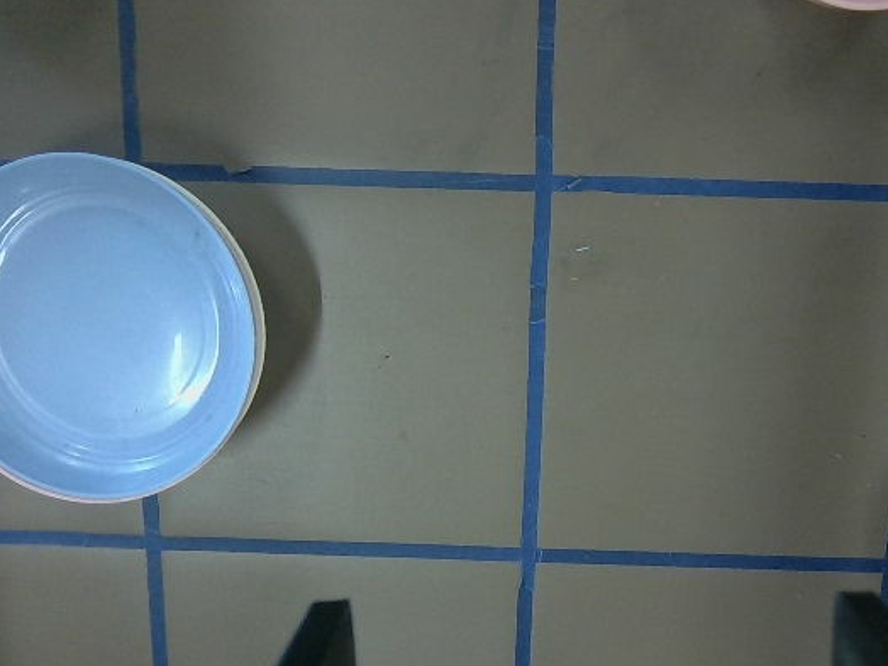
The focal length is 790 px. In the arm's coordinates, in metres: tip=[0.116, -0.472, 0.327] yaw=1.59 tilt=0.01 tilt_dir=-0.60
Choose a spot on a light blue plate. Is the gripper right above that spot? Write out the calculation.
Light blue plate: pixel (126, 317)
Where the gripper would land: (554, 359)
Gap right in the picture ≈ -0.260 m
Gap up in the picture ≈ 0.032 m
Picture right, in the arm's axes = (cos(yaw), sin(yaw)) = (cos(1.59), sin(1.59)) = (-0.019, 1.000)
Picture up, in the arm's axes = (-sin(yaw), cos(yaw)) = (-1.000, -0.019)
Move = gap right × picture right + gap up × picture up = -0.260 × (-0.019, 1.000) + 0.032 × (-1.000, -0.019) = (-0.027, -0.261) m
Target = tip + move = (0.116, -0.472) + (-0.027, -0.261) = (0.089, -0.733) m
Distance to move = √((-0.027)² + (-0.261)²) = 0.262 m
Lined up (within 0.02 m)? 0.262 ≥ 0.02, so no
